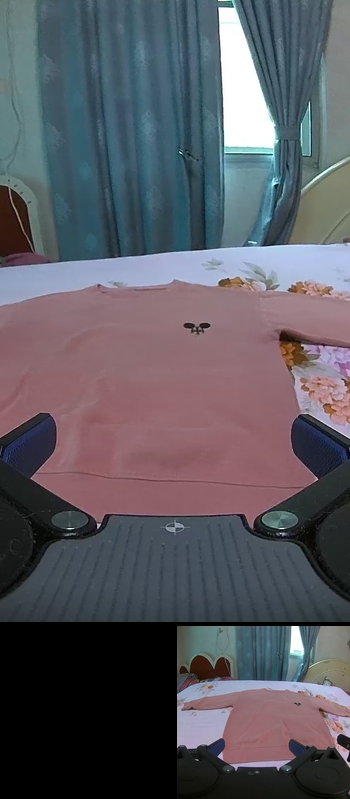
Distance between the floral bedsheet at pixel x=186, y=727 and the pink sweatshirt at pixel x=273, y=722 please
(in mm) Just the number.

436

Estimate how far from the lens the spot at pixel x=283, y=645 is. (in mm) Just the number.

1291

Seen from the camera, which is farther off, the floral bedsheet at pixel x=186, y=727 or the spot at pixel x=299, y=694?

spot at pixel x=299, y=694

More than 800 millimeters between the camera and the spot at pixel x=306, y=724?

no

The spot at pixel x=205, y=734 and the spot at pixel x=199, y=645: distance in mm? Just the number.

1996

